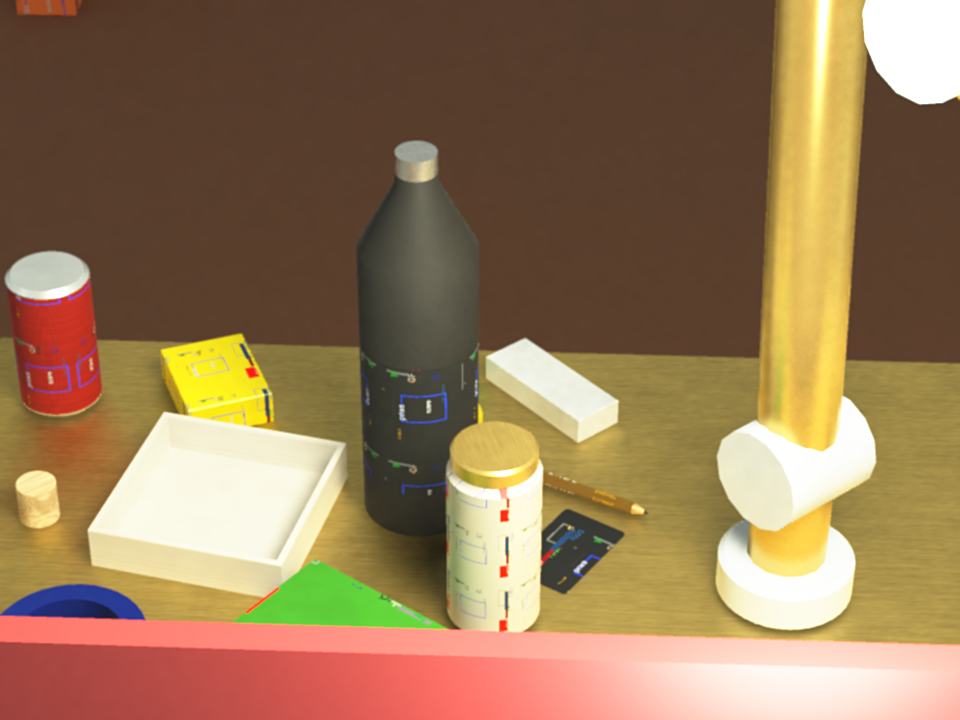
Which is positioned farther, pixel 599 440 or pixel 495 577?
pixel 599 440

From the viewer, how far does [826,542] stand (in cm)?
168.5

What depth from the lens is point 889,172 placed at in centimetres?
404.3

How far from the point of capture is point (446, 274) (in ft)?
5.40

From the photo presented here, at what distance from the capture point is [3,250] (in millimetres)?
3830

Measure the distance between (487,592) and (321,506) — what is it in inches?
7.29

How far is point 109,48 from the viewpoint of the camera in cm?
440.8

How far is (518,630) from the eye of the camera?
1676 millimetres

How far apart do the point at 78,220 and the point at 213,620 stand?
7.547 ft

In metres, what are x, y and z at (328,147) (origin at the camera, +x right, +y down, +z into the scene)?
(-0.266, -0.373, 4.107)

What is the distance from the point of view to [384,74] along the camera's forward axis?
170.37 inches

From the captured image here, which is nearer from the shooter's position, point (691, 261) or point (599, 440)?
point (599, 440)

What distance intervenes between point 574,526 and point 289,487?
8.85 inches

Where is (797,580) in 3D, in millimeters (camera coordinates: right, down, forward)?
(228, 159, 1681)

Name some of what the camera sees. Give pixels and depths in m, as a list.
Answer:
- box (218,382): 1.889 m
- cylinder (37,499): 1.765 m

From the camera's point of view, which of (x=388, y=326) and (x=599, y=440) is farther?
(x=599, y=440)

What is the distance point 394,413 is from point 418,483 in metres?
0.07

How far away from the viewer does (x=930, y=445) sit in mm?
1870
